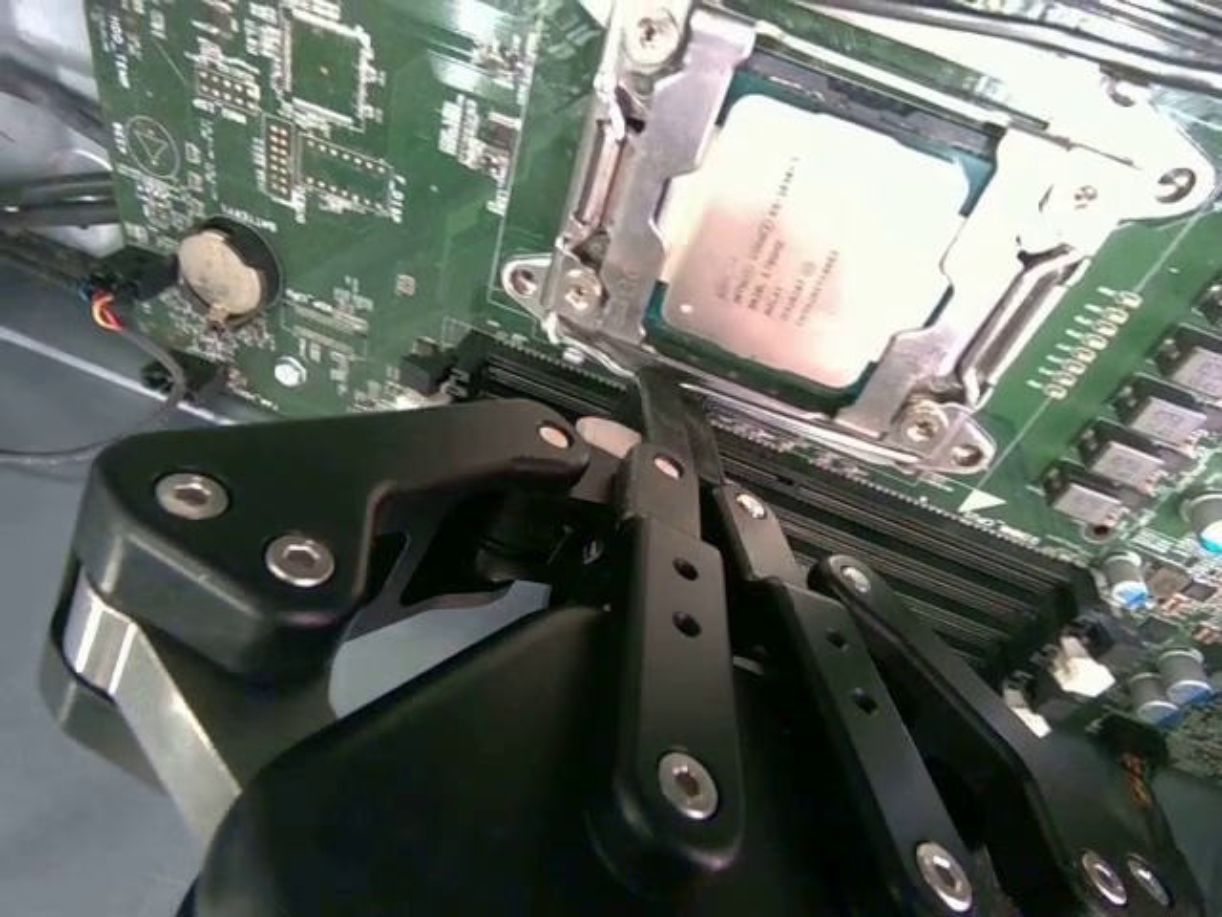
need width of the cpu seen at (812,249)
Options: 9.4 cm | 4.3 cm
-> 4.3 cm
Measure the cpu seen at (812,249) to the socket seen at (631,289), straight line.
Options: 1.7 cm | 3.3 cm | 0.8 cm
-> 3.3 cm
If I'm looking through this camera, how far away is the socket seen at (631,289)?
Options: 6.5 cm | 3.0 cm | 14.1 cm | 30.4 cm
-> 14.1 cm
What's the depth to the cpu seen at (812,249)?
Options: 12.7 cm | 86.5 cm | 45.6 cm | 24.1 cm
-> 12.7 cm
